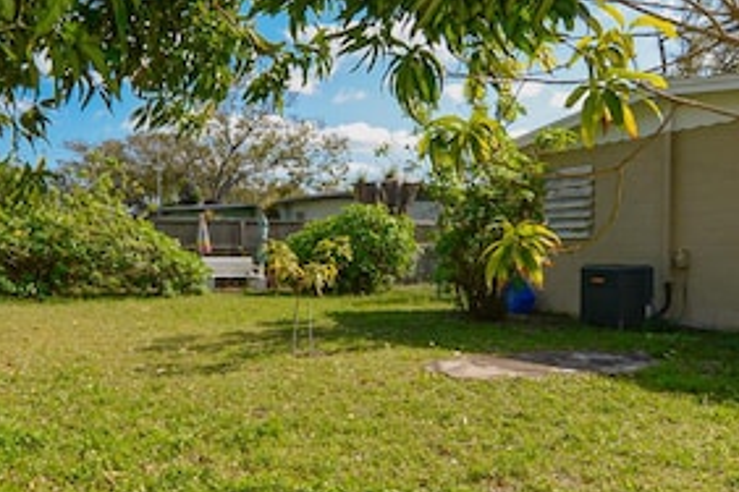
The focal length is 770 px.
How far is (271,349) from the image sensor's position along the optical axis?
8.63 metres

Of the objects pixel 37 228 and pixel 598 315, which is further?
pixel 37 228

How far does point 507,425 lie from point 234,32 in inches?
128

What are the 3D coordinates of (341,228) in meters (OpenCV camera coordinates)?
(-0.67, -0.37, 16.83)

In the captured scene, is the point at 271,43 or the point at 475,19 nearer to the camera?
the point at 475,19

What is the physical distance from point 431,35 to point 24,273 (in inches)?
575

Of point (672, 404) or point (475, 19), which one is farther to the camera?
point (672, 404)

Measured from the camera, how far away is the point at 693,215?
1040 centimetres

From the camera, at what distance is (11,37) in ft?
7.61

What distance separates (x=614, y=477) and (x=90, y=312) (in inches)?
392

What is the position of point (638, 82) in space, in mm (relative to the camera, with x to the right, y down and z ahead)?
(752, -468, 2310)

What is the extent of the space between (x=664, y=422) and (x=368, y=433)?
80.4 inches

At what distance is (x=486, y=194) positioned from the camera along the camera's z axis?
454 inches

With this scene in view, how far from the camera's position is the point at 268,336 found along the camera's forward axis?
31.9ft

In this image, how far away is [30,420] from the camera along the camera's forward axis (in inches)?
210

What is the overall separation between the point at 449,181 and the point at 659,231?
2819 millimetres

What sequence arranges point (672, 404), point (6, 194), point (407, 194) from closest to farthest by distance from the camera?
1. point (6, 194)
2. point (672, 404)
3. point (407, 194)

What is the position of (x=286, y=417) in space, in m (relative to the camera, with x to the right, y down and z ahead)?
(-0.62, 1.23, 5.54)

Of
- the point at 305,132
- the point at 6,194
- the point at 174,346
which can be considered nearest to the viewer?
the point at 6,194

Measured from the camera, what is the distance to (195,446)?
482 centimetres

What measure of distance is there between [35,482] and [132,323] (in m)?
7.10

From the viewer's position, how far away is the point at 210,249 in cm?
2271

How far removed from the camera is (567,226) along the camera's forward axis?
12.0m
